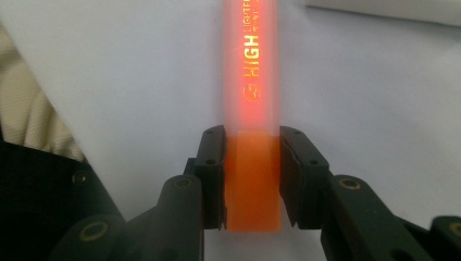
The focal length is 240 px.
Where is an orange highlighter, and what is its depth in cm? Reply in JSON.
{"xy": [251, 124], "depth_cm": 8.0}
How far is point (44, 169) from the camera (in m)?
0.222
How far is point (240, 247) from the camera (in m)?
0.114
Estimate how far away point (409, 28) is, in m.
0.124
